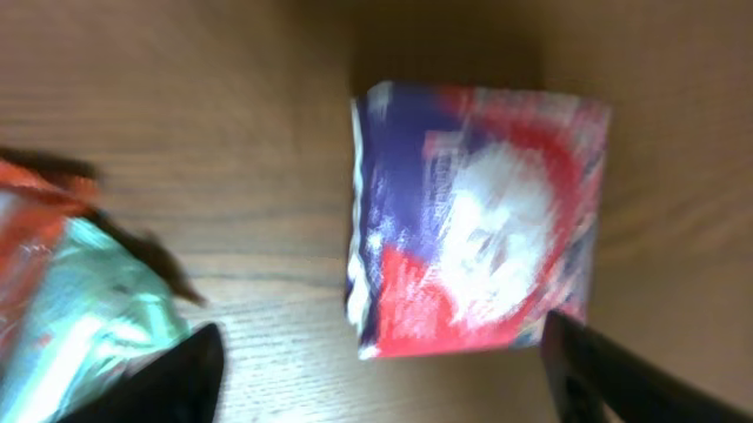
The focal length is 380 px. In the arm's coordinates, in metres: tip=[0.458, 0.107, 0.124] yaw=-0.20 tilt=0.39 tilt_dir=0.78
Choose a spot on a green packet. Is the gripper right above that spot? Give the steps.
Green packet: at (102, 321)
Where the gripper would land: (324, 245)
Error right in the picture ≈ -0.101 m
Error up in the picture ≈ -0.021 m
Picture right, in the arm's axes = (cos(yaw), sin(yaw)) = (cos(-0.20), sin(-0.20)) = (0.980, -0.199)
Picture up, in the arm's axes = (-sin(yaw), cos(yaw)) = (0.199, 0.980)
Move = error right × picture right + error up × picture up = -0.101 × (0.980, -0.199) + (-0.021) × (0.199, 0.980) = (-0.103, 0.000) m
New position = tip + move = (0.458, 0.107) + (-0.103, 0.000) = (0.355, 0.107) m
Length of the move = √((-0.103)² + 0.000²) = 0.103 m
Lined up (within 0.02 m)? 0.103 ≥ 0.02, so no
